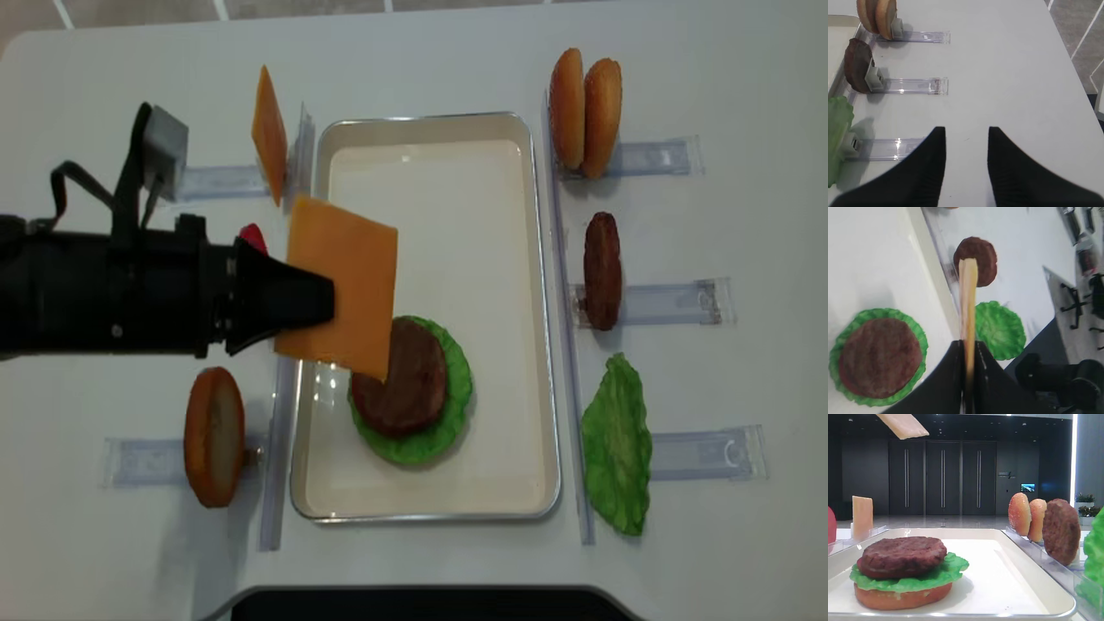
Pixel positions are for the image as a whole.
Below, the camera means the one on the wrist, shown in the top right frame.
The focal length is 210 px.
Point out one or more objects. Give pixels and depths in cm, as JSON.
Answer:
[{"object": "lettuce leaf", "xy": [837, 130], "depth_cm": 24.3}, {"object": "bare table", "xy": [1009, 64], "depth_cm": 42.7}, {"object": "patty", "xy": [858, 64], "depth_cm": 29.3}]

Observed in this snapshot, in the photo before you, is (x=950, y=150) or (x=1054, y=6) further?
(x=1054, y=6)

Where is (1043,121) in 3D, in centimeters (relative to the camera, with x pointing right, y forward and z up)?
(12.6, 35.1, -4.0)

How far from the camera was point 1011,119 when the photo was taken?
345 mm

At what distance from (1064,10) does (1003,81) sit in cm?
195.7

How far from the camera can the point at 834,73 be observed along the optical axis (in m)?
0.35

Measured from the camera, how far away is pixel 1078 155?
1.044ft

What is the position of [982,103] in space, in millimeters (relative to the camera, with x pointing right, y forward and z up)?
(26, 359, -10)

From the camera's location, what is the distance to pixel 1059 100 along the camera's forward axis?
15.04 inches

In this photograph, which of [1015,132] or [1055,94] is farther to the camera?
[1055,94]

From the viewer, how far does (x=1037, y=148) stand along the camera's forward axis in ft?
1.04

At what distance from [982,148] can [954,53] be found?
213 mm

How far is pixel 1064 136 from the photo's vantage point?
0.34m

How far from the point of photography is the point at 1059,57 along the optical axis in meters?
0.45

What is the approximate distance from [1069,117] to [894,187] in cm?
36.0

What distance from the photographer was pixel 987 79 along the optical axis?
1.299 ft

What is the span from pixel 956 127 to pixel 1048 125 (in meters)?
0.15

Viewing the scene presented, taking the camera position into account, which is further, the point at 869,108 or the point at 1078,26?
the point at 1078,26
